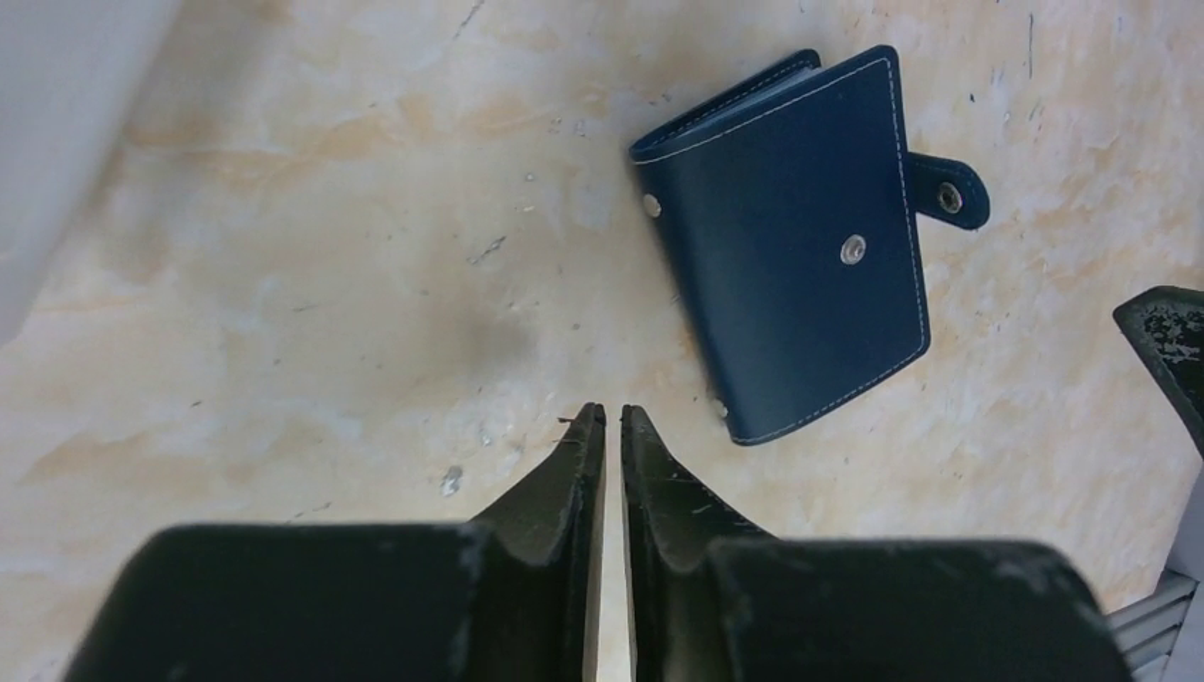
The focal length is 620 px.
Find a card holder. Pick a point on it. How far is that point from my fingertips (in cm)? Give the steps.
Where the fingertips would meet: at (611, 421), depth ≈ 14.9 cm
Card holder: at (788, 185), depth ≈ 16.9 cm
Forward = object depth - fingertip depth = 16.9 - 14.9 = 2.0 cm
Right of the fingertips ≈ 4.9 cm
Down from the fingertips ≈ -6.2 cm
Straight-line distance = √(forward² + right² + down²) = √(2.0² + 4.9² + (-6.2)²) = 8.2 cm
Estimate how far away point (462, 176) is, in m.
0.150
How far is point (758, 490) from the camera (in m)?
0.232
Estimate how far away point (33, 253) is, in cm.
9.2
